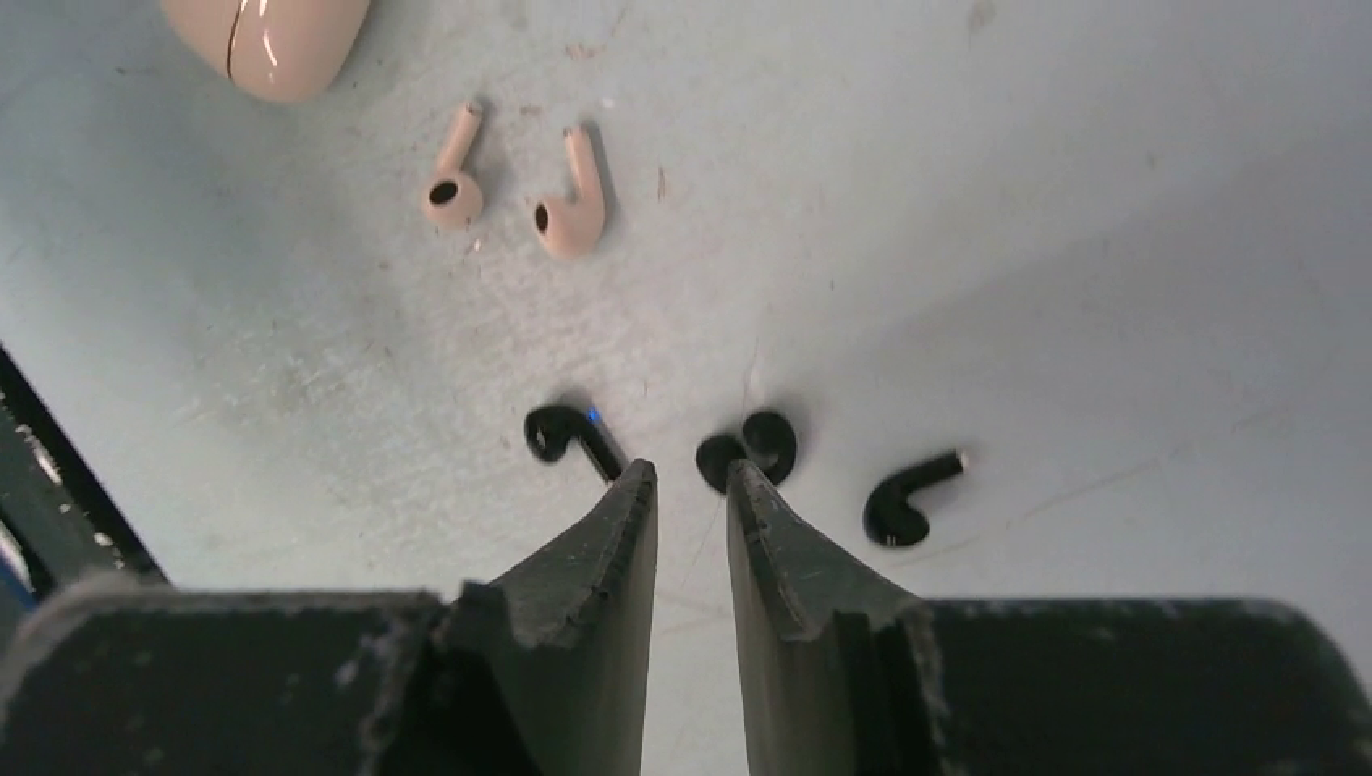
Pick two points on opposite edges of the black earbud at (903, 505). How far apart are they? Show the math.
True size ≈ 2.5 cm
Opposite edges: (882, 544), (930, 459)
Apparent size = √((930 - 882)² + (544 - 459)²) = 98 px
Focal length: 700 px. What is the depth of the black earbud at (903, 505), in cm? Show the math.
Distance from the camera = focal length · true size / apparent size = 700 · 2.5 / 98 = 17.9 cm
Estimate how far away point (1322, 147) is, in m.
0.14
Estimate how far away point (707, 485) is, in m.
0.19
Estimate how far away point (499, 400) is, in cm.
20.2
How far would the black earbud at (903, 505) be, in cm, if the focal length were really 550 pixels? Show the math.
Distance from the camera = focal length · true size / apparent size = 550 · 2.5 / 98 = 14.0 cm
